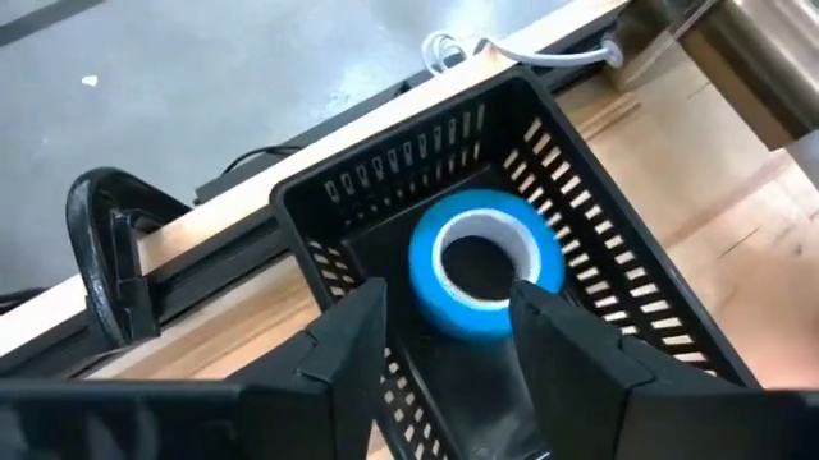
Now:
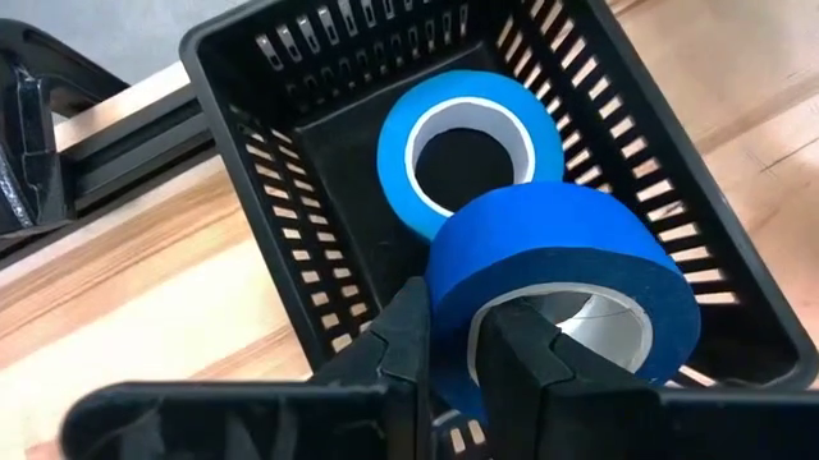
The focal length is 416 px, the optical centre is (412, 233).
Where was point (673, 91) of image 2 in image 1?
[644, 195]
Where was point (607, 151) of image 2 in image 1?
[603, 256]
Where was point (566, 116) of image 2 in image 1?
[565, 228]
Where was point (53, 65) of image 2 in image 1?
[134, 201]
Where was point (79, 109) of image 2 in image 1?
[147, 231]
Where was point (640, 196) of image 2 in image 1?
[633, 293]
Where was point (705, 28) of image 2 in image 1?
[661, 145]
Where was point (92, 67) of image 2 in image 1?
[162, 195]
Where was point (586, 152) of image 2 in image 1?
[585, 255]
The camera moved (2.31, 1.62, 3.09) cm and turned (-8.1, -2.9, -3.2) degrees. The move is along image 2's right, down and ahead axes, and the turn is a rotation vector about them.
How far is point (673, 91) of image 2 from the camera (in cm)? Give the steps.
Match in image 1: (644, 195)
Lens distortion: small
Corrected for the turn = (644, 195) rotated by (8.1, 2.9, 3.2) degrees = (681, 147)
Disparity in y = 147 - 91 = 56 px
Pixels from centre = 147 - 233 = -86 px
Depth = (focal length * move down - pixels from centre * move ahead) / disparity = (416 * 1.62 - (-86) * 3.09) / 56 = (673.92 - (-265.74)) / 56 = 939.66 / 56 = 16.8 cm
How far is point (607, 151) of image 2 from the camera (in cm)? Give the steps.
Match in image 1: (603, 256)
Lens distortion: small
Corrected for the turn = (603, 256) rotated by (8.1, 2.9, 3.2) degrees = (629, 208)
Disparity in y = 208 - 151 = 57 px
Pixels from centre = 208 - 233 = -25 px
Depth = (focal length * move down - pixels from centre * move ahead) / disparity = (416 * 1.62 - (-25) * 3.09) / 57 = (673.92 - (-77.25)) / 57 = 751.17 / 57 = 13.2 cm
